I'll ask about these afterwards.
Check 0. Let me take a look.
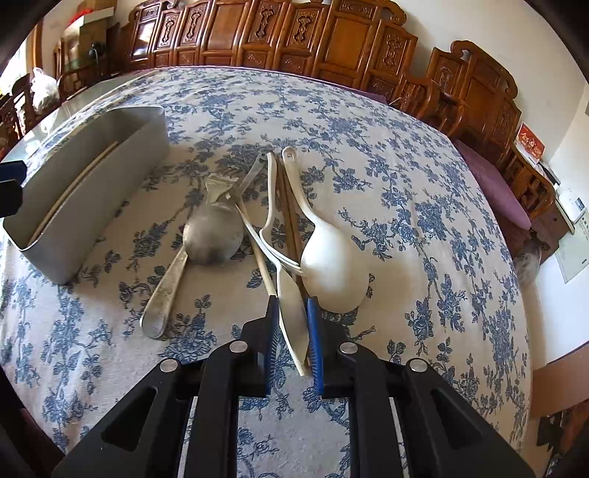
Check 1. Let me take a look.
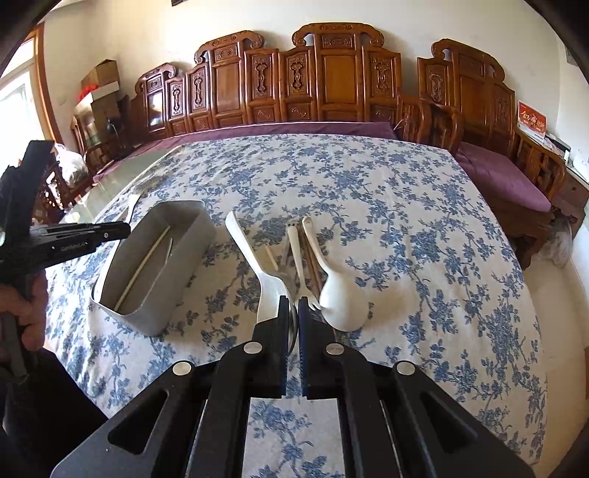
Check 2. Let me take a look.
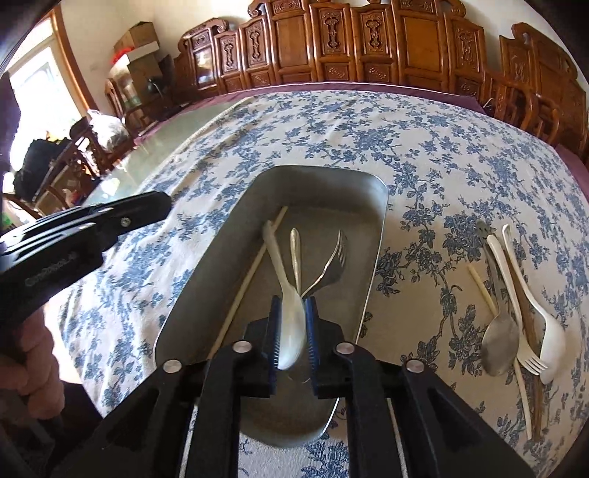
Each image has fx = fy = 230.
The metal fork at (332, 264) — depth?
approx. 0.195 metres

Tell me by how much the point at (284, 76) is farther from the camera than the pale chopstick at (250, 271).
approx. 0.837 metres

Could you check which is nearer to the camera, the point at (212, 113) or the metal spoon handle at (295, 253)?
the metal spoon handle at (295, 253)

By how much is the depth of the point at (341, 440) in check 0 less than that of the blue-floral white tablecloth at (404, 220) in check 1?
0.230 metres

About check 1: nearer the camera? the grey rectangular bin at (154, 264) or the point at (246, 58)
the grey rectangular bin at (154, 264)

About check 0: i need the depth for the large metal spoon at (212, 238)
approx. 0.147 metres

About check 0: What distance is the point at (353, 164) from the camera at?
approx. 0.262 metres

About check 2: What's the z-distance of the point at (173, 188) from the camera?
approx. 0.339 metres

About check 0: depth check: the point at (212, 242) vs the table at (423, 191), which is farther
the table at (423, 191)

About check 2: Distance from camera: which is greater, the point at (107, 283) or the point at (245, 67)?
the point at (245, 67)

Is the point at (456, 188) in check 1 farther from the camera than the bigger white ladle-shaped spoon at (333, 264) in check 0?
yes

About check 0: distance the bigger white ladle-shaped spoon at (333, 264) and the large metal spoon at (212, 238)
approx. 0.083 metres

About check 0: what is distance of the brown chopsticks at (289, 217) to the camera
approx. 0.193 metres

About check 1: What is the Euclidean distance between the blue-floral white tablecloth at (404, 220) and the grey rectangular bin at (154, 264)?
approx. 0.406 metres

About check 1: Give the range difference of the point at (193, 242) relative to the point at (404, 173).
approx. -0.148 metres

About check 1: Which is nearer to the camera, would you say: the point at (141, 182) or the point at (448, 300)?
the point at (448, 300)

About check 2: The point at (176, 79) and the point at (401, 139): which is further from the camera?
the point at (176, 79)

